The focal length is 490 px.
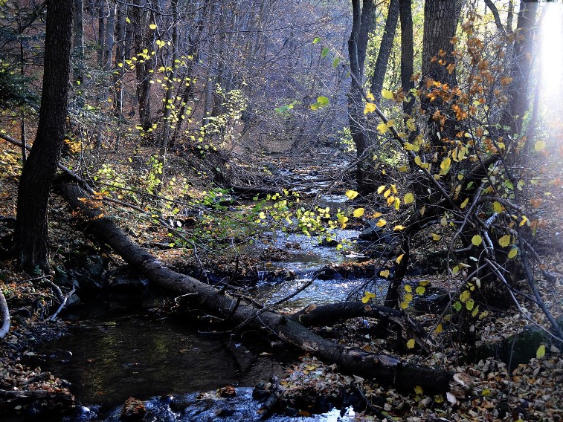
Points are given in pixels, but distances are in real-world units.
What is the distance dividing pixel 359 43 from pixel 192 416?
14.9m

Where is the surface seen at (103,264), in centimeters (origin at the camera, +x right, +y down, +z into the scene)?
(-377, 114, 1039)

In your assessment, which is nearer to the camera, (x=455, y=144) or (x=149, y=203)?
(x=455, y=144)

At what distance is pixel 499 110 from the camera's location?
6050mm

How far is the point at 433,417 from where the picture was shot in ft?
15.1

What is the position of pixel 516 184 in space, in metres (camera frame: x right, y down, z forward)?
(2.29, -0.26, 4.83)

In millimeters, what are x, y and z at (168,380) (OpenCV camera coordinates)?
(-1461, 2186, 6339)

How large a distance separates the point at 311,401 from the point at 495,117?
4856 millimetres

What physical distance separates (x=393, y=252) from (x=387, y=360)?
4.62 feet

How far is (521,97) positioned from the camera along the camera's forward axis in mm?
7660

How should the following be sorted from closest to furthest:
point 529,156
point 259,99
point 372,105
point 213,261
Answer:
point 372,105
point 529,156
point 213,261
point 259,99

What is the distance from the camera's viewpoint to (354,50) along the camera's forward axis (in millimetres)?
15950

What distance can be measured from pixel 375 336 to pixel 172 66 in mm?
10380

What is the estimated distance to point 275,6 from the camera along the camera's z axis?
27.2 m

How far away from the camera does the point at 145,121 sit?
1703 cm

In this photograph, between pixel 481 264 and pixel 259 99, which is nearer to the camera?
pixel 481 264

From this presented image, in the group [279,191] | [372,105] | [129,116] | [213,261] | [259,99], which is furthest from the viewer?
[259,99]

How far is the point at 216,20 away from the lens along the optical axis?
21.8m

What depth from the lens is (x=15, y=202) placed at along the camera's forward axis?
36.3 feet

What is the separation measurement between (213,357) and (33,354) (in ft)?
8.07

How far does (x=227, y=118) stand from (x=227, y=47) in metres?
2.69

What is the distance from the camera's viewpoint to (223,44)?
62.5ft

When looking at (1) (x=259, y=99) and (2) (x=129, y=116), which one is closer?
(2) (x=129, y=116)
